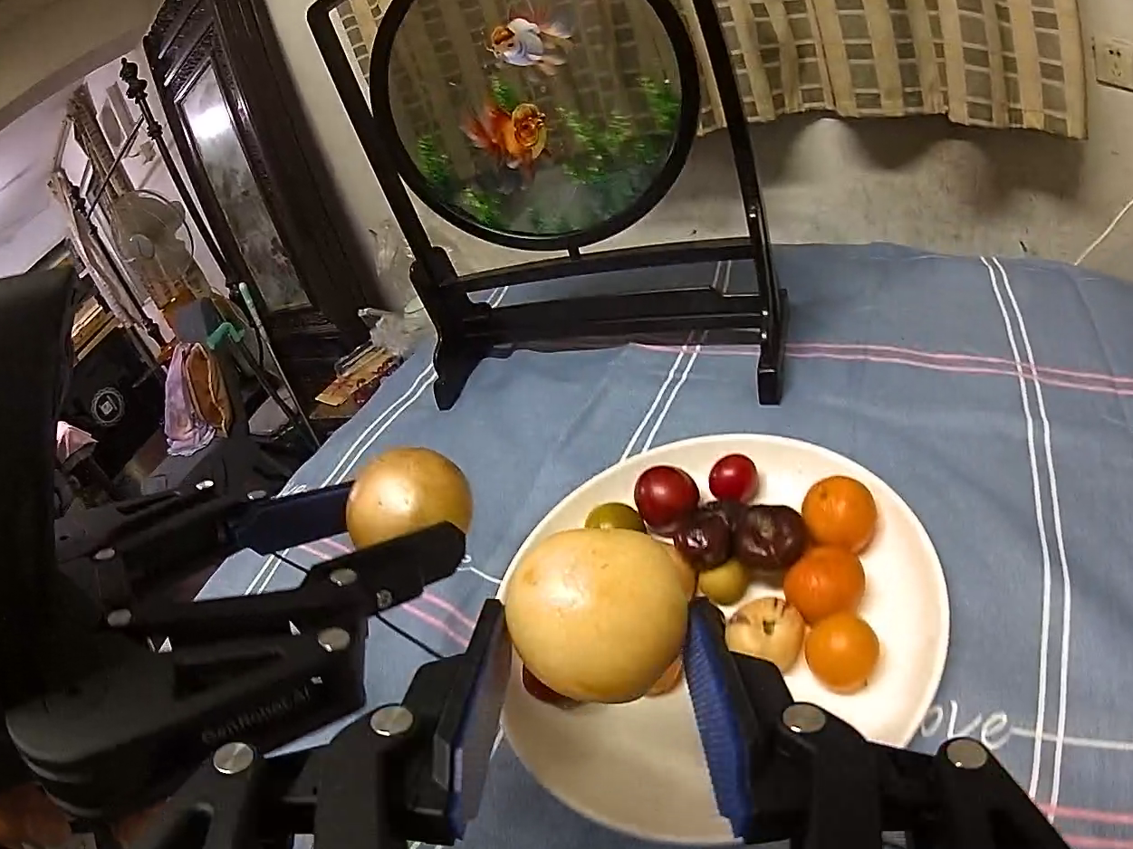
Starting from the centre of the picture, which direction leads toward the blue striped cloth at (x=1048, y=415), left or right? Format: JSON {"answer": "right"}
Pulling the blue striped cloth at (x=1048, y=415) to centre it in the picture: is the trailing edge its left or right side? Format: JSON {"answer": "right"}
